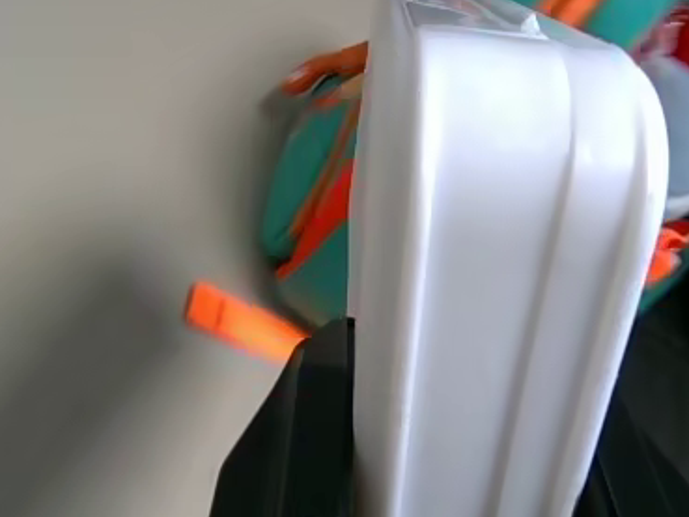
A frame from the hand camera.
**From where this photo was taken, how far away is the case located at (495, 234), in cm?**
about 7 cm

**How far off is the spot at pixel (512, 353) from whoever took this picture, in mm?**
about 77 mm

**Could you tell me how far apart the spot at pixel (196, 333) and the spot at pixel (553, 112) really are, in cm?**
about 30 cm

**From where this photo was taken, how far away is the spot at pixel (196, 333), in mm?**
about 348 mm

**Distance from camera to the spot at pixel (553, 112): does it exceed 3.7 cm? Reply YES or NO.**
YES

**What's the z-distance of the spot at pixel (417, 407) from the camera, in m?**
about 0.08 m

